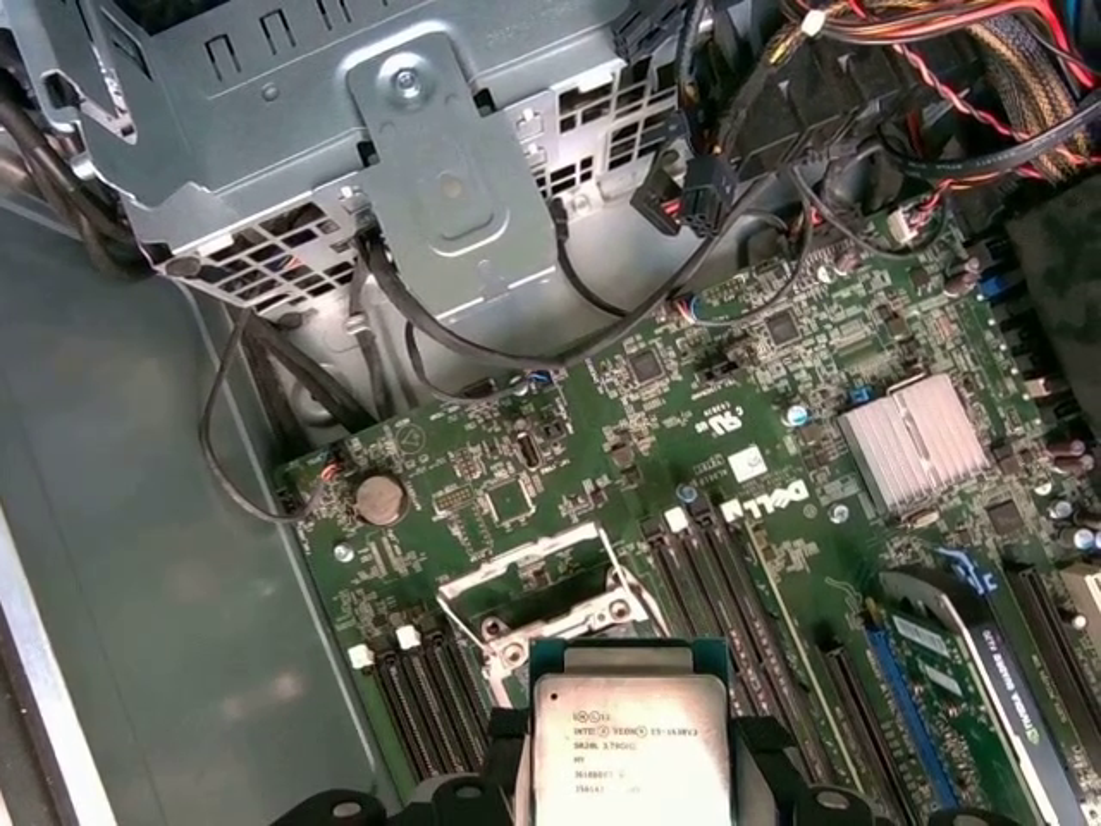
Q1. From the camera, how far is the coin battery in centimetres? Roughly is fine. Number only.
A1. 28

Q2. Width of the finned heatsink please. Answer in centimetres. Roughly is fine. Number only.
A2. 5

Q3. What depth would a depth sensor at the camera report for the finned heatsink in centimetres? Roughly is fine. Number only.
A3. 27

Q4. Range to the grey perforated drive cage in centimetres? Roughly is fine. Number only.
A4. 21

